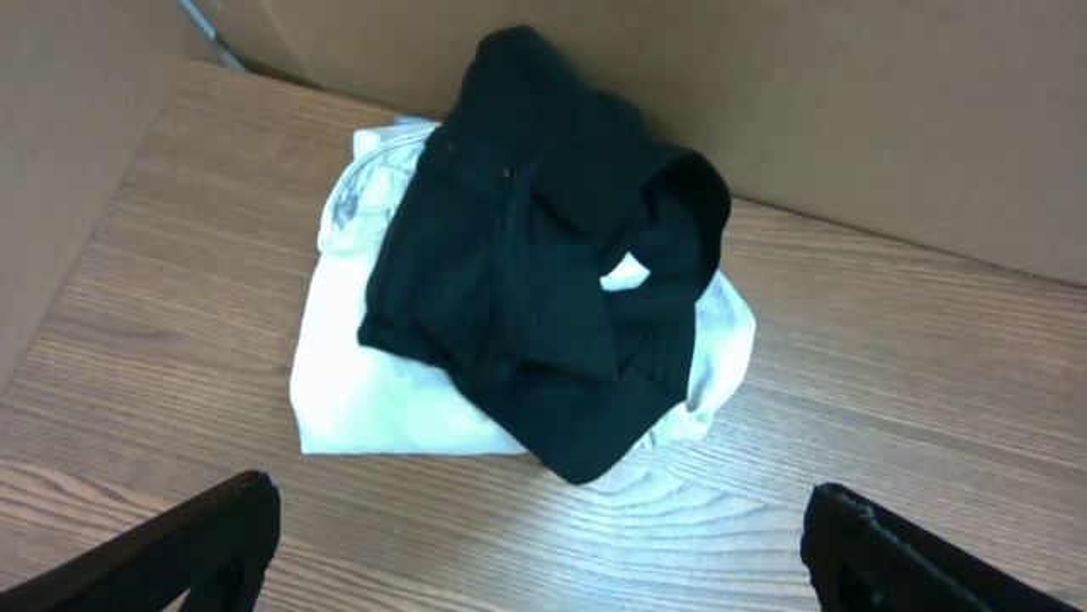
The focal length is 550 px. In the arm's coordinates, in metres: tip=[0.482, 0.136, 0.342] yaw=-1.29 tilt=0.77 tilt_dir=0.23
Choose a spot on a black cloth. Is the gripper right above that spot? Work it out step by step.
Black cloth: pixel (549, 189)
Spot straight below the gripper: (520, 487)
Offset right in the image ≈ 0.012 m
Offset up in the image ≈ 0.172 m
Image right, in the arm's axes = (cos(yaw), sin(yaw)) = (cos(-1.29), sin(-1.29)) = (0.277, -0.961)
Image up, in the arm's axes = (-sin(yaw), cos(yaw)) = (0.961, 0.277)
Move = offset right × image right + offset up × image up = 0.012 × (0.277, -0.961) + 0.172 × (0.961, 0.277) = (0.169, 0.036) m
New position = tip + move = (0.482, 0.136) + (0.169, 0.036) = (0.651, 0.172) m
Distance to move = √(0.169² + 0.036²) = 0.173 m
Lined up (within 0.02 m)? 0.173 ≥ 0.02, so no
